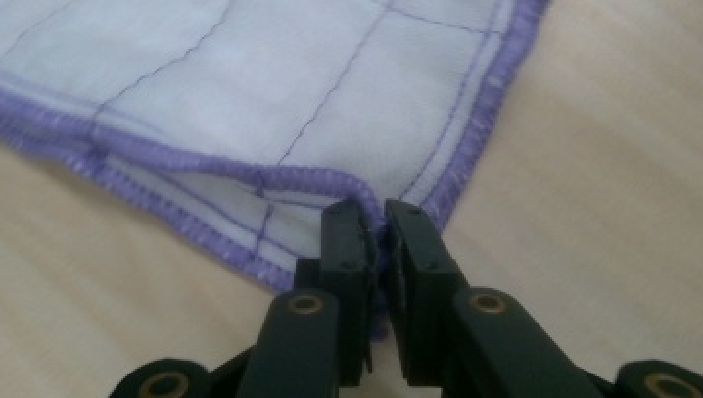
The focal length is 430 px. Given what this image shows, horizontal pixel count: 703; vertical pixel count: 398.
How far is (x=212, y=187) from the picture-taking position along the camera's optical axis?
0.403 feet

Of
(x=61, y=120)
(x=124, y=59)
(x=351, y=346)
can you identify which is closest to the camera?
(x=351, y=346)

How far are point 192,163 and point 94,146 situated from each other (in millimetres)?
38

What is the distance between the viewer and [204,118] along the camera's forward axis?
0.456 ft

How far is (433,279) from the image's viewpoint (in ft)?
0.241

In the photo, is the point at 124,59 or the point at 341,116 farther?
the point at 124,59

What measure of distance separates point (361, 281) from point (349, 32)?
0.373ft

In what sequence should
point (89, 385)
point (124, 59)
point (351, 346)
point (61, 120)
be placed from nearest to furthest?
point (351, 346), point (89, 385), point (61, 120), point (124, 59)

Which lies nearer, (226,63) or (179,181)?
(179,181)

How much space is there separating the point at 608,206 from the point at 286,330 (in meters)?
0.103

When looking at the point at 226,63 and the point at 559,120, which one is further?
the point at 226,63

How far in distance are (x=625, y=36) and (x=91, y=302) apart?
0.632ft

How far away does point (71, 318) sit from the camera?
12.4 cm

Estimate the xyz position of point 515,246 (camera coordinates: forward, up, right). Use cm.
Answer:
(11.8, -1.3, 4.5)

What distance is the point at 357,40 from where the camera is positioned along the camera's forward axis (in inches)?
6.15

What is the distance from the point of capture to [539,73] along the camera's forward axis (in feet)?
0.461

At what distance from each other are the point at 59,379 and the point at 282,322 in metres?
0.098

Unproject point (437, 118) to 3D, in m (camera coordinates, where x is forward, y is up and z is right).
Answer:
(0.128, 0.024, 0.025)

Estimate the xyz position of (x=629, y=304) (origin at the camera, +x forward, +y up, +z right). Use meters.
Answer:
(0.114, -0.028, 0.072)

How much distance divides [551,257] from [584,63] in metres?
0.068

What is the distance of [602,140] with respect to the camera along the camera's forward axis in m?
0.131

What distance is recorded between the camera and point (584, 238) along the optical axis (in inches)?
4.72

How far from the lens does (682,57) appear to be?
14.3 cm
